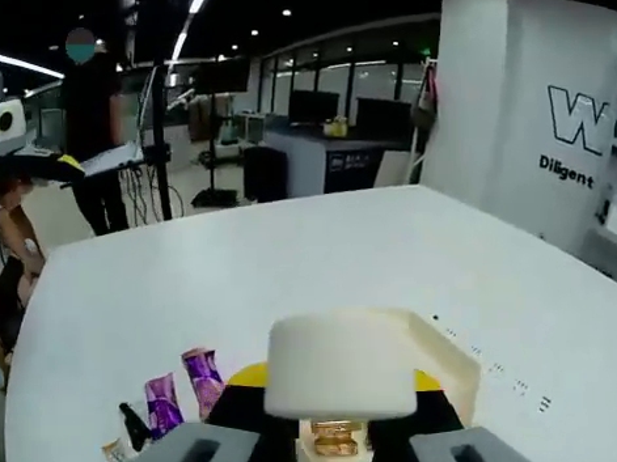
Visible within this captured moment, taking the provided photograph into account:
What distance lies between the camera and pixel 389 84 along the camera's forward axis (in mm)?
3295

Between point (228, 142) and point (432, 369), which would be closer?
point (432, 369)

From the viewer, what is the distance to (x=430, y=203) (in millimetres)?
812

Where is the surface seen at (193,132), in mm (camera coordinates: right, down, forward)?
(-2040, -1715, 4344)

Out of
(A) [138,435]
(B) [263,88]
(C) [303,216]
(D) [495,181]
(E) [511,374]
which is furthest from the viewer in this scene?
(B) [263,88]

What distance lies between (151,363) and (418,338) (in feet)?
1.04

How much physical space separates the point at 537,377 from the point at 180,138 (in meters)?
5.09

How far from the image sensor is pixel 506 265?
18.98 inches

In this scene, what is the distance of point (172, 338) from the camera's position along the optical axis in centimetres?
29.4

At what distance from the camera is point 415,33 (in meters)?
2.72

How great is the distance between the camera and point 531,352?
0.868 ft

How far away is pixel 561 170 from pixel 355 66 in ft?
10.93

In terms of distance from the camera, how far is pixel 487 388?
0.23m

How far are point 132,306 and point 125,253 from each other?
0.579 feet

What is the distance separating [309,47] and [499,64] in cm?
391.1

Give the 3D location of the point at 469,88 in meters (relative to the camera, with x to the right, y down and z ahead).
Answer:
(1.345, -1.238, 1.838)

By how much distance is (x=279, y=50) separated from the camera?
492.3 cm

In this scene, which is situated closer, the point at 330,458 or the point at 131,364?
the point at 330,458

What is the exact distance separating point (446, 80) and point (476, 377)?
2.56 m

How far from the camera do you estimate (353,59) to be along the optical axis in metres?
3.74

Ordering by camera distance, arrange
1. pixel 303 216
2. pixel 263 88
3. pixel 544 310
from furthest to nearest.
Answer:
pixel 263 88 → pixel 303 216 → pixel 544 310

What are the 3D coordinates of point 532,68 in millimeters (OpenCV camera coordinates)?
(1861, -1417, 1454)

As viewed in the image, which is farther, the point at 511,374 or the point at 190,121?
the point at 190,121
